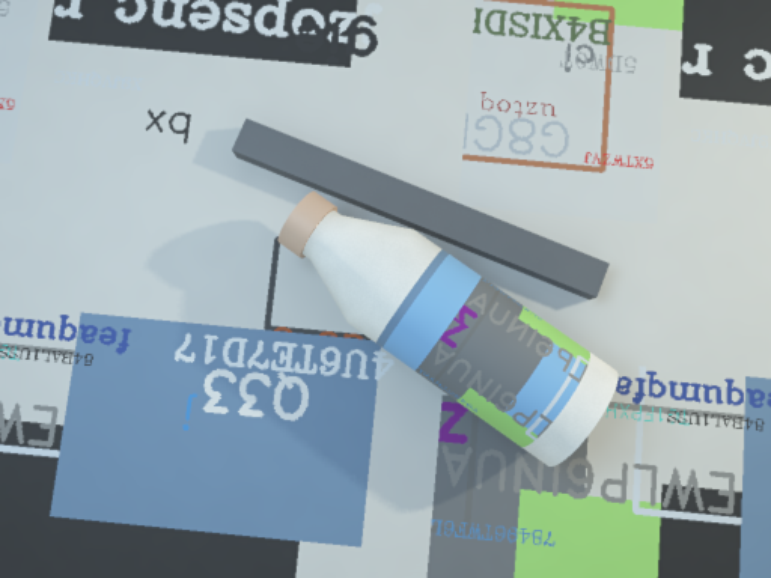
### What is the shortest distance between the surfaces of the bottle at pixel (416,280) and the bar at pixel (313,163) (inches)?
0.4

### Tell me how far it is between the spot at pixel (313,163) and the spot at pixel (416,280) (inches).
3.6

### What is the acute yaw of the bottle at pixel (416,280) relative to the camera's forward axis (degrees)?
54

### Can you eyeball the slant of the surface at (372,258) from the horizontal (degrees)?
24

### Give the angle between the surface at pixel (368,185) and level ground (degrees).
0

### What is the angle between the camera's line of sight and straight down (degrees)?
7

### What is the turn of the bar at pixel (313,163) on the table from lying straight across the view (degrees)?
22

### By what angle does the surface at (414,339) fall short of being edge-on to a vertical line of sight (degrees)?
52

